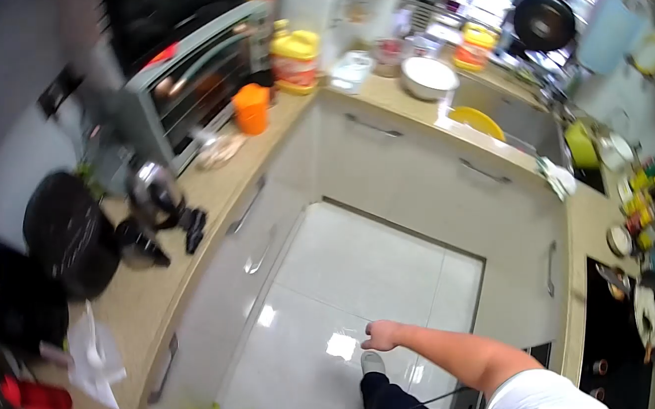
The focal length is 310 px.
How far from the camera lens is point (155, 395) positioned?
56.9 cm

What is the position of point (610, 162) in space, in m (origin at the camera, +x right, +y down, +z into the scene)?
(1.225, -0.190, 0.898)

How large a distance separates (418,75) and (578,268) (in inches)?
33.01

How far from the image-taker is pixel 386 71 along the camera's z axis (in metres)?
1.029

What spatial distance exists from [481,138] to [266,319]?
125.6 cm

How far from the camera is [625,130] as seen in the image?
0.868 metres

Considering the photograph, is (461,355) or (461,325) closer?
(461,355)

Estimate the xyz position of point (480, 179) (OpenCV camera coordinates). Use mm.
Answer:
(589, -98, 1074)

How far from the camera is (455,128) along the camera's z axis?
0.999 m

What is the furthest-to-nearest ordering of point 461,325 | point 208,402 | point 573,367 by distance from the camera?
point 461,325, point 208,402, point 573,367

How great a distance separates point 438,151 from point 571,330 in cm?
77.2

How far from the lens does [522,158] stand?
89.8cm

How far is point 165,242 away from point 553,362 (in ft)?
3.561

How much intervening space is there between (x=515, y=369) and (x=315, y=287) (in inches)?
48.12

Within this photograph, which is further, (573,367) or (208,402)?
(208,402)

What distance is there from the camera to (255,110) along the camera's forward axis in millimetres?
812

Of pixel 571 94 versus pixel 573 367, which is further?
pixel 571 94

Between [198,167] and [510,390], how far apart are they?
83.3 centimetres

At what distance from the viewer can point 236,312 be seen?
1.114m

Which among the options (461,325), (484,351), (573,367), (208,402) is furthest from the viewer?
(461,325)

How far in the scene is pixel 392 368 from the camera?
1309 millimetres

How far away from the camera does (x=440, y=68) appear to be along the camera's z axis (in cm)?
97.5

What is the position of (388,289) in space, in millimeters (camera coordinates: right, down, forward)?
(293, 428, 1463)
